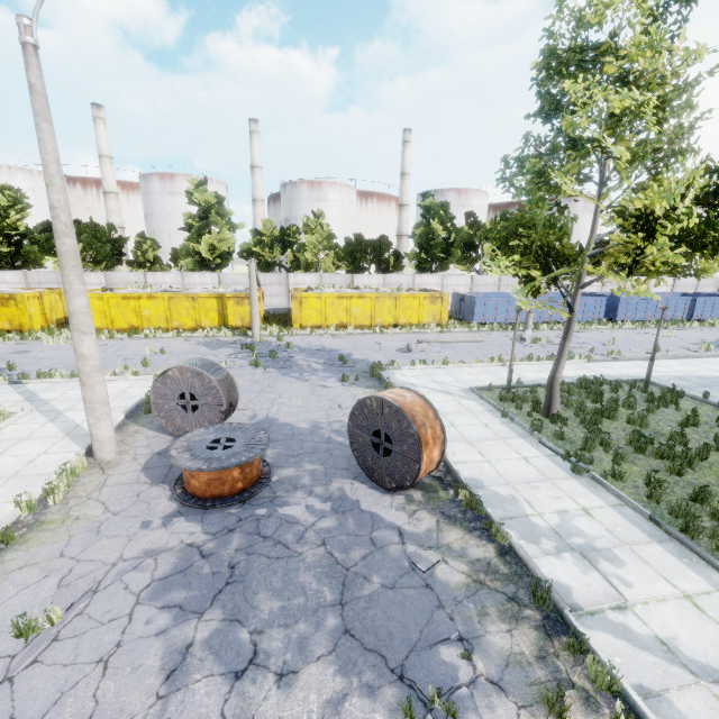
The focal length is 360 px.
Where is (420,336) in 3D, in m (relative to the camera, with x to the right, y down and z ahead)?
(4.12, -1.55, 24.22)

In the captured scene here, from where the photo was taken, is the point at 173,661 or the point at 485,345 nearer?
the point at 173,661

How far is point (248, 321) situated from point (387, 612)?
2251cm

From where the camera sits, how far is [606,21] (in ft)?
28.5

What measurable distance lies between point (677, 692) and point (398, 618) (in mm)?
3268

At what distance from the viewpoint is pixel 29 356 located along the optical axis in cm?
1789

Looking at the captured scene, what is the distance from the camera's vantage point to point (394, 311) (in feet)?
87.8

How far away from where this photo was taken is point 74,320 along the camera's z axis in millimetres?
7852

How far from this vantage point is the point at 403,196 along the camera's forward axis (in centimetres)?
5972

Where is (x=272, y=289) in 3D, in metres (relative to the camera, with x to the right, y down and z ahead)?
(-7.69, -6.20, 31.73)

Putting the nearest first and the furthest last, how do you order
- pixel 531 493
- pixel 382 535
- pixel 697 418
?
pixel 382 535 < pixel 531 493 < pixel 697 418

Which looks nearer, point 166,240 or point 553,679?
point 553,679

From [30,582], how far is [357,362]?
44.8ft

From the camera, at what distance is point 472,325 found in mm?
27062

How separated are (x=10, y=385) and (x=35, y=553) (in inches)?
448

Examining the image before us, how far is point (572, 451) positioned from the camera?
9547 millimetres

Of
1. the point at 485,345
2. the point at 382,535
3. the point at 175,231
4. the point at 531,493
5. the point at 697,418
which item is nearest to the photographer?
the point at 382,535

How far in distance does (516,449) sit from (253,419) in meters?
7.65

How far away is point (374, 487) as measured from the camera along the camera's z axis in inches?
311

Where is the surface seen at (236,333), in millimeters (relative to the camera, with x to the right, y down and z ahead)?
(-8111, -1741, 23703)

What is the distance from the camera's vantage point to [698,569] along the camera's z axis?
19.3 ft

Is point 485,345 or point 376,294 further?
point 376,294

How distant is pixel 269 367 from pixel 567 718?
14.7m
